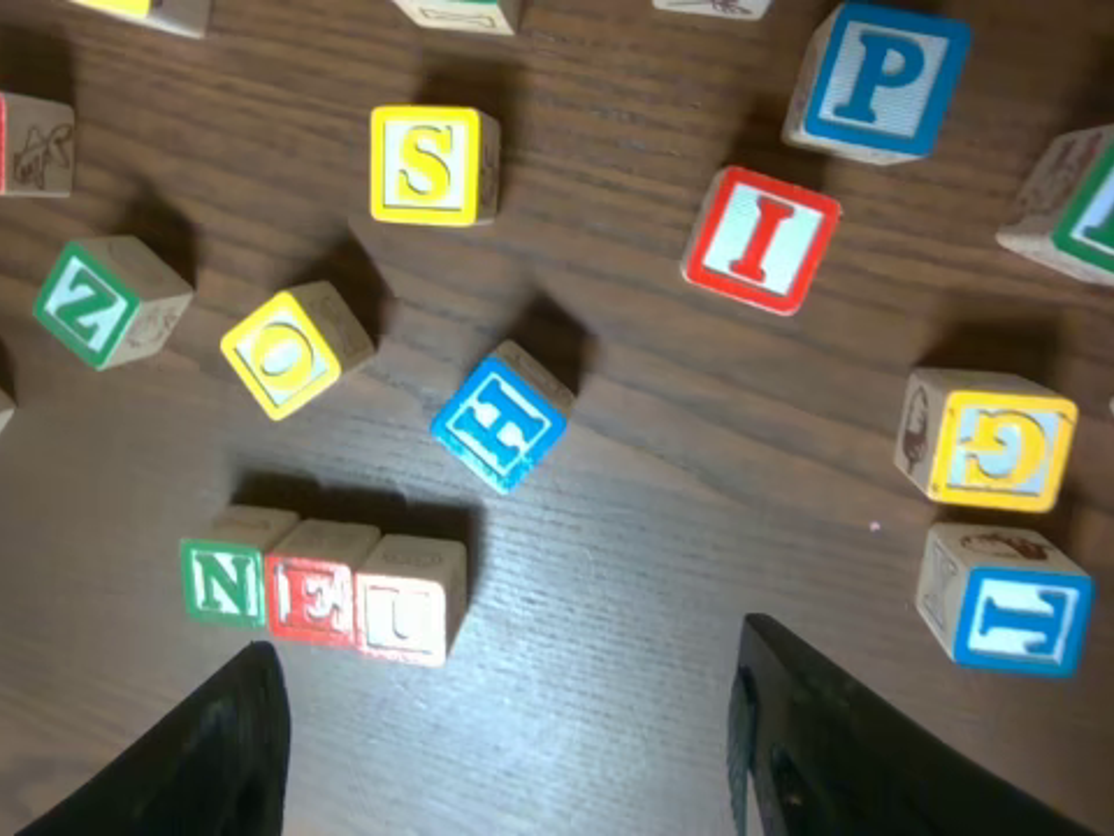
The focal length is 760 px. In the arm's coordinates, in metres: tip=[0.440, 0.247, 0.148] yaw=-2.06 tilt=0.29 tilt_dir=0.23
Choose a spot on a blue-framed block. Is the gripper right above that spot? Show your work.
Blue-framed block: at (500, 428)
Going straight down, the gripper lands at: (586, 427)
Gap right in the picture ≈ -0.023 m
Gap up in the picture ≈ 0.005 m
Picture right, in the arm's axes = (cos(yaw), sin(yaw)) = (cos(-2.06), sin(-2.06)) = (-0.470, -0.883)
Picture up, in the arm's axes = (-sin(yaw), cos(yaw)) = (0.883, -0.470)
Move = gap right × picture right + gap up × picture up = -0.023 × (-0.470, -0.883) + 0.005 × (0.883, -0.470) = (0.015, 0.018) m
Goal = tip + move = (0.440, 0.247) + (0.015, 0.018) = (0.455, 0.265) m
Length of the move = √(0.015² + 0.018²) = 0.023 m
Lined up (within 0.02 m)? 0.023 ≥ 0.02, so no
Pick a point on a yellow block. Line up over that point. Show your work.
Yellow block: at (428, 138)
Going straight down, the gripper lands at: (586, 427)
Gap right in the picture ≈ -0.042 m
Gap up in the picture ≈ 0.084 m
Picture right, in the arm's axes = (cos(yaw), sin(yaw)) = (cos(-2.06), sin(-2.06)) = (-0.470, -0.883)
Picture up, in the arm's axes = (-sin(yaw), cos(yaw)) = (0.883, -0.470)
Move = gap right × picture right + gap up × picture up = -0.042 × (-0.470, -0.883) + 0.084 × (0.883, -0.470) = (0.094, -0.002) m
Goal = tip + move = (0.440, 0.247) + (0.094, -0.002) = (0.534, 0.245) m
Length of the move = √(0.094² + (-0.002)²) = 0.094 m
Lined up before the move (within 0.02 m)? 0.094 ≥ 0.02, so no
